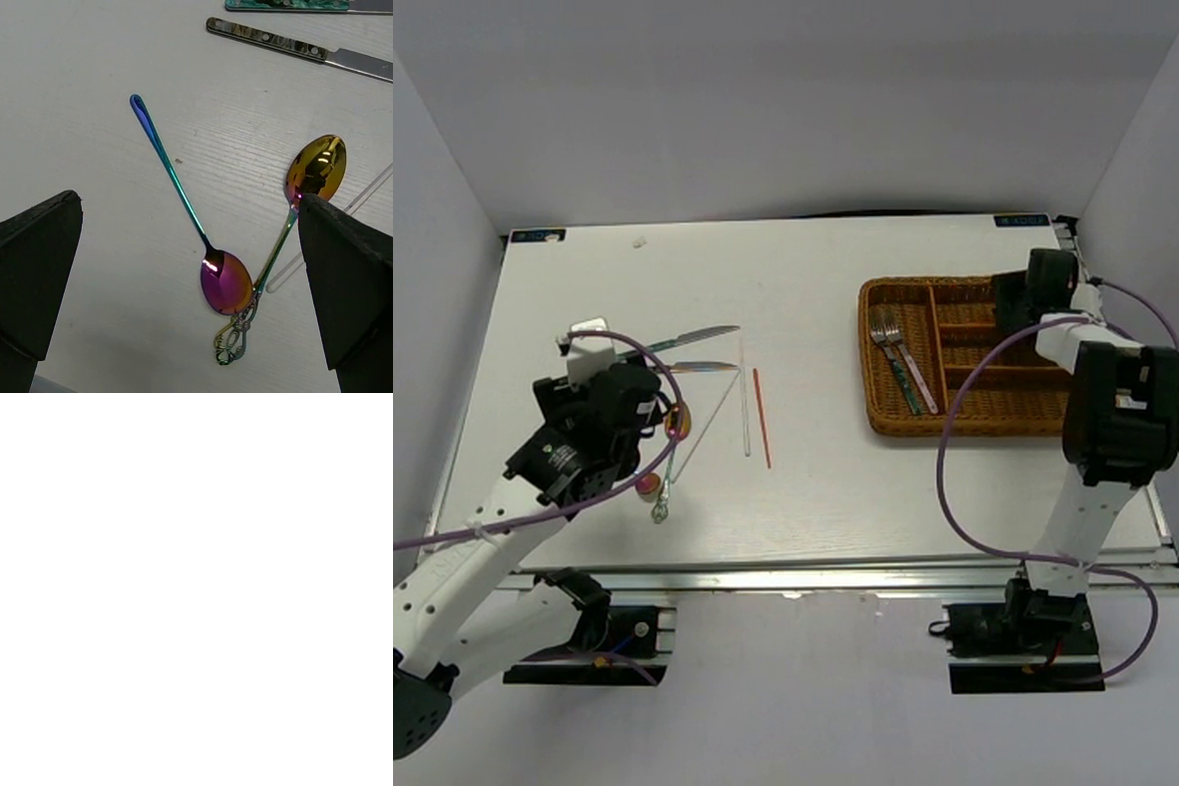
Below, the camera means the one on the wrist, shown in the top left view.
The separation between the fingertips and the gold spoon seen at 316,166 measures nineteen centimetres.
The fingertips would draw level with the dark-handled knife seen at 329,57 after a forward move of twenty-two centimetres.
Relative to my fingers, the green-handled knife seen at 349,4 is on my right.
The forward offset of the red-bowled spoon seen at 224,282 from the gripper's fingertips along the gripper's pointing direction is four centimetres.
In this image, the red-bowled spoon seen at 224,282 sits on the gripper's right.
